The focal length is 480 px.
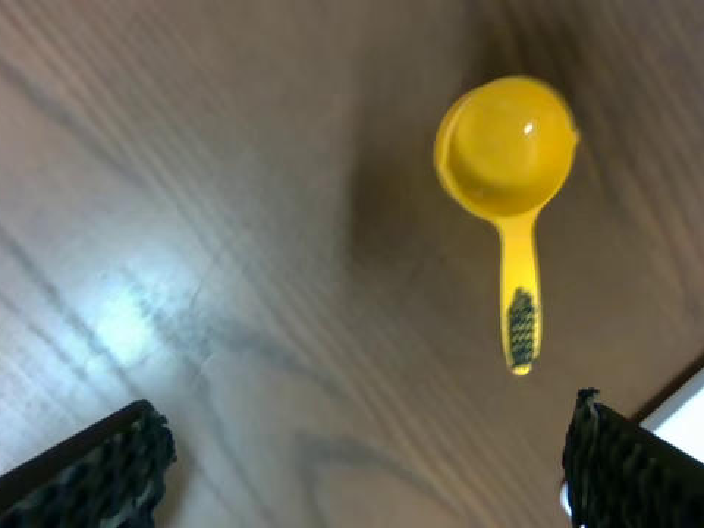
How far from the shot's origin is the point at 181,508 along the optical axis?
0.25 metres

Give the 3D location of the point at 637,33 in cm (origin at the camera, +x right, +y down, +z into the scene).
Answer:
(15.4, -12.5, 25.0)

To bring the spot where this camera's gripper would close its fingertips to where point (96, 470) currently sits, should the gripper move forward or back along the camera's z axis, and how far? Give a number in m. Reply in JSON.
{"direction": "back", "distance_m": 0.019}

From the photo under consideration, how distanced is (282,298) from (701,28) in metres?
0.27

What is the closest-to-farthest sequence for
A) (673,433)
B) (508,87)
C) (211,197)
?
(508,87) < (211,197) < (673,433)

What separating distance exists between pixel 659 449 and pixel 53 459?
9.2 centimetres

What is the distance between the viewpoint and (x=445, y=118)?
0.749 feet

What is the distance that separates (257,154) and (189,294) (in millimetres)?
77

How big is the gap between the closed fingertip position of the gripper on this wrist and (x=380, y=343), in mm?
161

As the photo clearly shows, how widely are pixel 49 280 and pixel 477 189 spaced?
21.3 cm

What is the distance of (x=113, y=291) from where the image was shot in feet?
0.78

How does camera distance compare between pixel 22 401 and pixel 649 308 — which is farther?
pixel 649 308

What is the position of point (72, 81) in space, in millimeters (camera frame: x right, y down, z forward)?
(-129, -85, 223)

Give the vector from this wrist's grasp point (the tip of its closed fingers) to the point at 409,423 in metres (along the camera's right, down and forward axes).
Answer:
(0.030, 0.054, 0.167)

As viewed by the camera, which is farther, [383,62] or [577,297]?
[577,297]

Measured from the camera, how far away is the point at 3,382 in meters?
0.24

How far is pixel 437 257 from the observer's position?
0.828 ft

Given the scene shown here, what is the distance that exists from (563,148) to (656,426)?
16.7cm

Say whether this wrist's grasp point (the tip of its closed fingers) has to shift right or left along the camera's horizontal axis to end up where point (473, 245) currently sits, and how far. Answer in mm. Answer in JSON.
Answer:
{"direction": "right", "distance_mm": 62}

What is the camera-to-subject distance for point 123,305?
23.8cm

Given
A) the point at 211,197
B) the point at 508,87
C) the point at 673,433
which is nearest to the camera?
the point at 508,87

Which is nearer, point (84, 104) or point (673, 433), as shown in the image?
point (84, 104)

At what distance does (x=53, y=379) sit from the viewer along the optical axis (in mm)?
239

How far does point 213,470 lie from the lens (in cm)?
25.3

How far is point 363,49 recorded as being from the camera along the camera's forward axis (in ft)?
0.77

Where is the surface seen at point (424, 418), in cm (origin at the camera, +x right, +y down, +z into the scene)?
(4.1, 8.6, 26.3)

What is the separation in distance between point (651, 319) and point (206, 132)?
267mm
